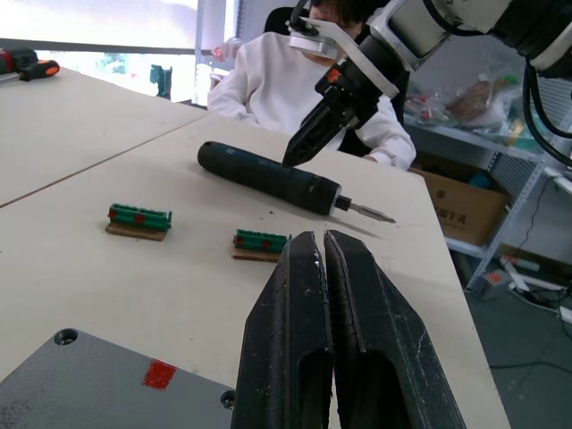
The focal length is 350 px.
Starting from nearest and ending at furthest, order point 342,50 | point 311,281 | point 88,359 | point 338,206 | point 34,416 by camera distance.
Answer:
point 311,281, point 34,416, point 88,359, point 342,50, point 338,206

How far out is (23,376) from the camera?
0.117 meters

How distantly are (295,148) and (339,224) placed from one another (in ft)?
0.318

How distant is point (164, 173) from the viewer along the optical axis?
38.5 centimetres

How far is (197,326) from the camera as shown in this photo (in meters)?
0.218

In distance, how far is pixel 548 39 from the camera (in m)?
0.253

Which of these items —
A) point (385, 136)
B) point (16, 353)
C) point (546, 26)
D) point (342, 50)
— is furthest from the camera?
point (385, 136)

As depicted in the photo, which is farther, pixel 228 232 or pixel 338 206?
pixel 338 206

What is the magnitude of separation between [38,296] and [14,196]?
12.3 centimetres

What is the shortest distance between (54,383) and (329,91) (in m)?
0.292

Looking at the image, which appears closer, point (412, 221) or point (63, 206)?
point (63, 206)

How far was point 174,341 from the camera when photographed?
20.4 cm

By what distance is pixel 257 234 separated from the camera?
0.302 m

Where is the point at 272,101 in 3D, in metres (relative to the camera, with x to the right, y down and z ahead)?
(-0.040, -0.330, 1.049)

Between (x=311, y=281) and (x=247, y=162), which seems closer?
(x=311, y=281)

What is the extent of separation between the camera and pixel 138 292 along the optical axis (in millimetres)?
231

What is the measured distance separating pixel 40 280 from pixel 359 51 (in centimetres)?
30.0

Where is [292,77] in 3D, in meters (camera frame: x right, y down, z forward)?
(0.021, -0.396, 1.030)

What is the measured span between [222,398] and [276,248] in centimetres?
17.9

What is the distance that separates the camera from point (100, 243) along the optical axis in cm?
26.2

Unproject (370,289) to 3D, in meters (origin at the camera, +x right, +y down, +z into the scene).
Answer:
(0.017, 0.015, 0.068)

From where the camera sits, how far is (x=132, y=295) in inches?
8.96
